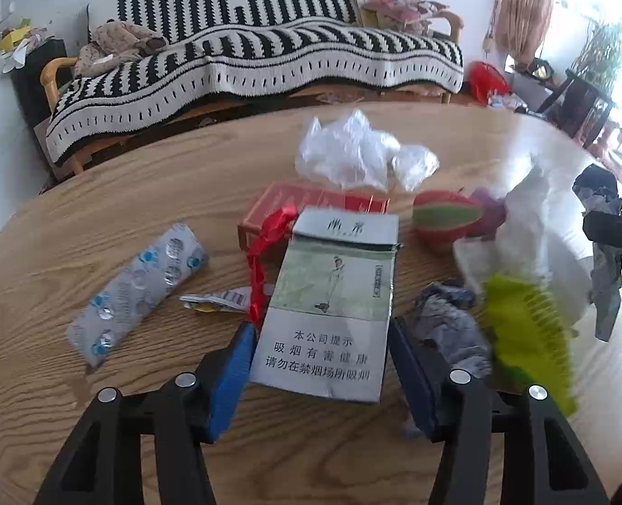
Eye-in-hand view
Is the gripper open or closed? The gripper is partly open, with its two fingers on either side of a cigarette pack.
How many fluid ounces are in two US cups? 16 fluid ounces
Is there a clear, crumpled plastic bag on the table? Yes, there is.
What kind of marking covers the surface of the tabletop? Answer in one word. Woodgrain
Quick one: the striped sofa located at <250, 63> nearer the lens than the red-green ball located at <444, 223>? No.
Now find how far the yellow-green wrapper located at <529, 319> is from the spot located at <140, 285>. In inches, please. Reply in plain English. I'd say 8.4 inches.
